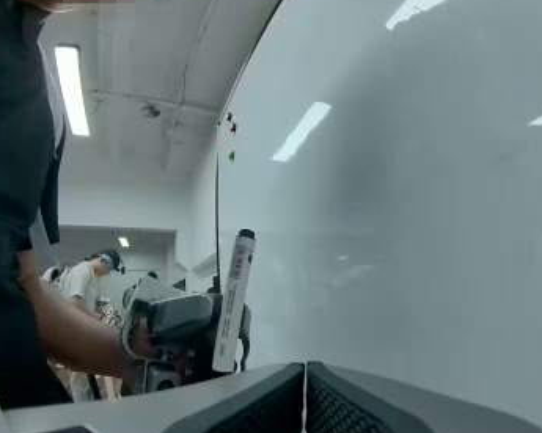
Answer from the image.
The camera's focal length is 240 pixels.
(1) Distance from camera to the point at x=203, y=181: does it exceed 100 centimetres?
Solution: yes
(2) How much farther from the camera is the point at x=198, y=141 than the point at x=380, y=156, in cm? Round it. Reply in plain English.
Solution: About 294 centimetres.
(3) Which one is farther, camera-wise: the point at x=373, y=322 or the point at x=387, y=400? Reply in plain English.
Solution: The more distant is the point at x=373, y=322.
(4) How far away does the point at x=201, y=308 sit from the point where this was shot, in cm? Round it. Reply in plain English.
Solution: Roughly 17 centimetres.
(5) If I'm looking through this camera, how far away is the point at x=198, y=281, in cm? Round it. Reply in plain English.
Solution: The depth is 334 centimetres.
